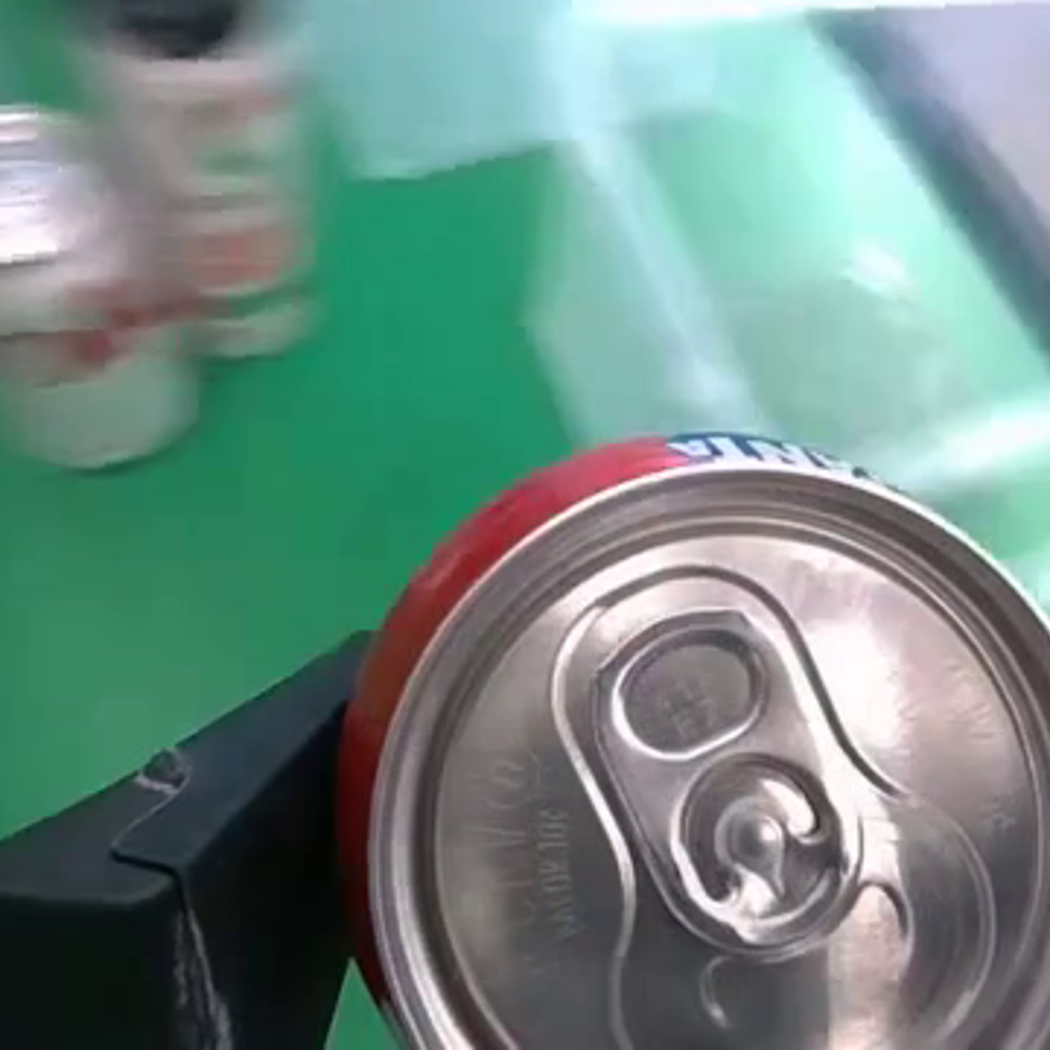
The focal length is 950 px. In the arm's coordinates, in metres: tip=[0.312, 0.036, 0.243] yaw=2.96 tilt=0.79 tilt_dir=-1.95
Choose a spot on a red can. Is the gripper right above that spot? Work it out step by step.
Red can: pixel (739, 774)
Going straight down, the gripper lands at: (704, 687)
Error right in the image ≈ -0.007 m, after correcting for the viewing angle (in raw pixels, the point is right of the landing spot)
Error up in the image ≈ -0.015 m
Image right, in the arm's axes = (cos(yaw), sin(yaw)) = (cos(2.96), sin(2.96)) = (-0.984, 0.181)
Image up, in the arm's axes = (-sin(yaw), cos(yaw)) = (-0.181, -0.984)
Move = error right × image right + error up × image up = -0.007 × (-0.984, 0.181) + (-0.015) × (-0.181, -0.984) = (0.010, 0.013) m
New position = tip + move = (0.312, 0.036) + (0.010, 0.013) = (0.322, 0.049) m
Distance to move = √(0.010² + 0.013²) = 0.016 m
Lined up (within 0.02 m)? 0.016 < 0.02, so yes
